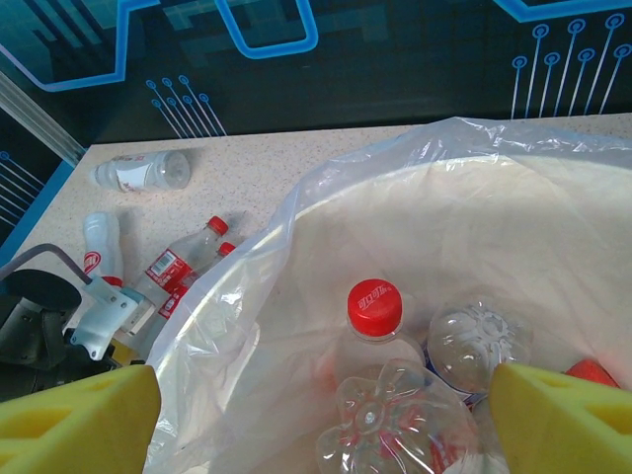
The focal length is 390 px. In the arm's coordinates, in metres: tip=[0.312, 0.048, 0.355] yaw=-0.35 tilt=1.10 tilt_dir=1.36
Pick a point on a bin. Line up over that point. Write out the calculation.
Bin: at (463, 197)
Going straight down, the gripper lands at: (389, 446)
Error right in the image ~ 0.054 m
Error up in the image ~ 0.098 m
Image right, in the arm's axes = (cos(yaw), sin(yaw)) = (cos(-0.35), sin(-0.35)) = (0.939, -0.343)
Image up, in the arm's axes = (-sin(yaw), cos(yaw)) = (0.343, 0.939)
Move = error right * image right + error up * image up = 0.054 * (0.939, -0.343) + 0.098 * (0.343, 0.939) = (0.084, 0.073) m
New position = tip + move = (0.312, 0.048) + (0.084, 0.073) = (0.396, 0.121) m
Distance to move = sqrt(0.084**2 + 0.073**2) = 0.111 m
Lined up to begin with (within 0.02 m)? 0.111 >= 0.02, so no
